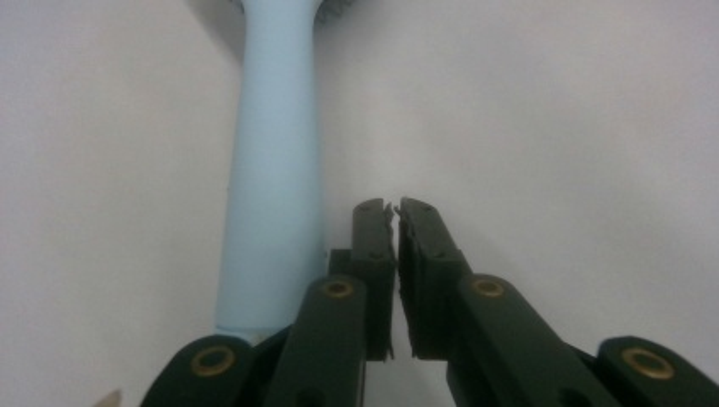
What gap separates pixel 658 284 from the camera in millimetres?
123

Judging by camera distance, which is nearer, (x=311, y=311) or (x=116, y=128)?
(x=311, y=311)

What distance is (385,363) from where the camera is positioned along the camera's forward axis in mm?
116

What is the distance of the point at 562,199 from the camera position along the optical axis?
12.9cm

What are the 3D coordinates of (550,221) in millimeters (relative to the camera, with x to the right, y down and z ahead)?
(66, 6, 127)

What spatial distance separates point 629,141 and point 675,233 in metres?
0.035

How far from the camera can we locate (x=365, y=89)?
0.450ft

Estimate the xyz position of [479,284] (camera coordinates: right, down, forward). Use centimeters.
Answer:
(2.2, 1.5, 6.8)

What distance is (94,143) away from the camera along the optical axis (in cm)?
13.0

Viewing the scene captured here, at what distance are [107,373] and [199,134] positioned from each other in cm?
8.3

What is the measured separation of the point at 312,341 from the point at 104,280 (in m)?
0.102

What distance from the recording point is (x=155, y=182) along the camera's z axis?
0.419 feet

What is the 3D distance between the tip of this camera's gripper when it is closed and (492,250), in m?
0.040

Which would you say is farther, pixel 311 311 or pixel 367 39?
pixel 367 39

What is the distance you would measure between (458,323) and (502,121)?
0.307ft

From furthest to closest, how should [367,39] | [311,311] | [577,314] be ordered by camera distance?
1. [367,39]
2. [577,314]
3. [311,311]

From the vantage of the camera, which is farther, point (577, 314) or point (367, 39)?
point (367, 39)

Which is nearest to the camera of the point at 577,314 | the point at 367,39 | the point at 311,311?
the point at 311,311

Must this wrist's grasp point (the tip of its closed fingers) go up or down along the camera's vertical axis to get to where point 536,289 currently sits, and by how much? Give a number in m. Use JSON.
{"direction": "down", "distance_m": 0.022}

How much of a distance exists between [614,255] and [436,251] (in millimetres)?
89

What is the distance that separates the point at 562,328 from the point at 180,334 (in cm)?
12.3

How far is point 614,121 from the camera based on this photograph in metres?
0.136

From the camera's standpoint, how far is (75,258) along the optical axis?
122 mm

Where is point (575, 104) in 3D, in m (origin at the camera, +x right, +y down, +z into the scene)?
(0.081, -0.037, 0.137)

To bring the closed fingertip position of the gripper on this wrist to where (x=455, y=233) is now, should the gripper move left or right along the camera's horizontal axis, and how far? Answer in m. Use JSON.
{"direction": "right", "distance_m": 0.024}

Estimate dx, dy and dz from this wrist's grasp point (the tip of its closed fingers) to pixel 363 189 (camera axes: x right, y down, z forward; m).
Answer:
(-0.007, -0.011, 0.016)

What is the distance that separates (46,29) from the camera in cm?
14.0
